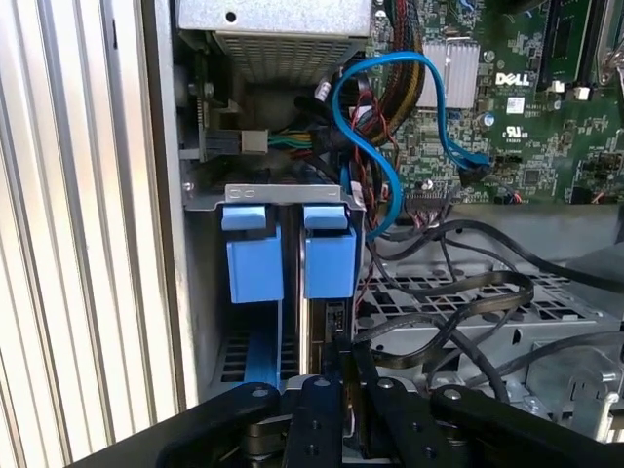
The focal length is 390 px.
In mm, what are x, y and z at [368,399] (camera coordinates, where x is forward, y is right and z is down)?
(104, 15, 43)

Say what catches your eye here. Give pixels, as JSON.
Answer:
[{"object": "blue cable", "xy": [367, 147]}]

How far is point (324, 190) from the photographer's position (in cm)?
14.8

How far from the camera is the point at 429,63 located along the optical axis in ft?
0.539

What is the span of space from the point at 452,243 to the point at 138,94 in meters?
0.266

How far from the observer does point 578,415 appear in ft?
0.670

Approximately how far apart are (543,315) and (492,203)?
0.095m

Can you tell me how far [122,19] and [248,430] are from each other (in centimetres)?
27.8

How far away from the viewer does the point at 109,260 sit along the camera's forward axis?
29.7 centimetres

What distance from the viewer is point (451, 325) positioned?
242mm

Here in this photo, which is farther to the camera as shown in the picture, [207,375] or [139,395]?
[139,395]

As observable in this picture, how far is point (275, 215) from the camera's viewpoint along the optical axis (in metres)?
0.157

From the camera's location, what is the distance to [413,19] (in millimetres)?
197

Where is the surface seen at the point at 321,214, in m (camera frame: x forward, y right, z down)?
(0.149, 0.004, -0.010)

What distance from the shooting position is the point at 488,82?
10.96 inches

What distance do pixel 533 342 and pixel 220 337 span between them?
0.199m

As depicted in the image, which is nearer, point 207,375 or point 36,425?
point 207,375

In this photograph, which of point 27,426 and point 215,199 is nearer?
point 215,199
